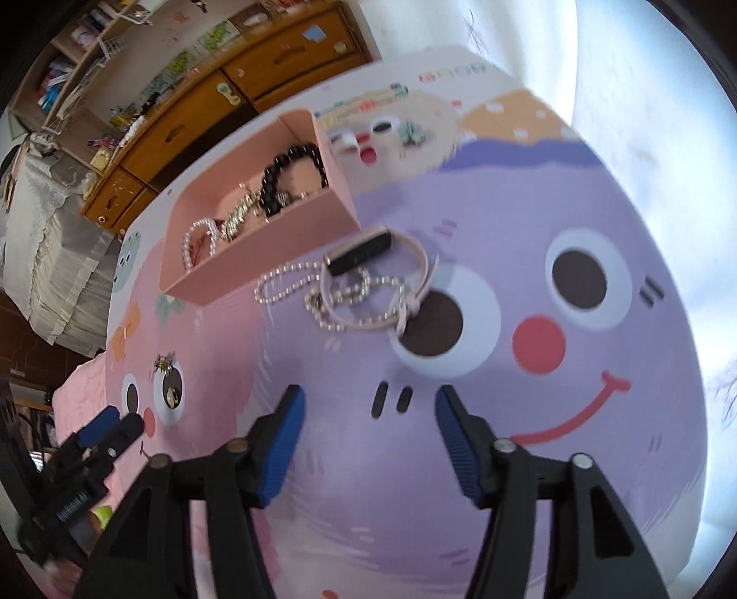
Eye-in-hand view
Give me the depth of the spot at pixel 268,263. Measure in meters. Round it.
0.20 meters or so.
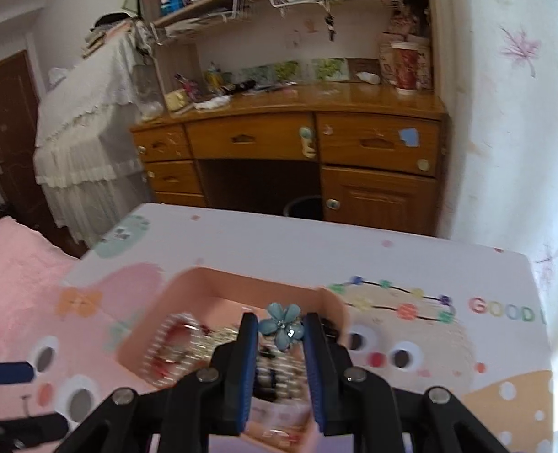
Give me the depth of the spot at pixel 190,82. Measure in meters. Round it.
1.23 meters or so.
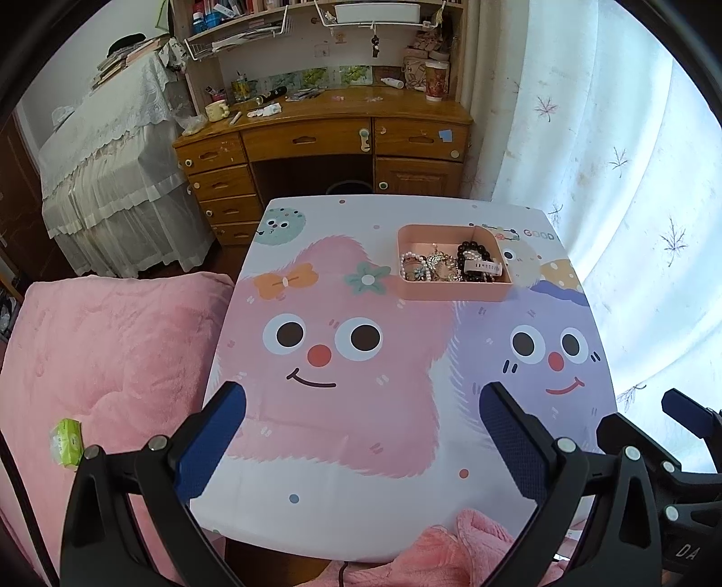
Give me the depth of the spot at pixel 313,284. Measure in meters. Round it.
0.45 meters or so.
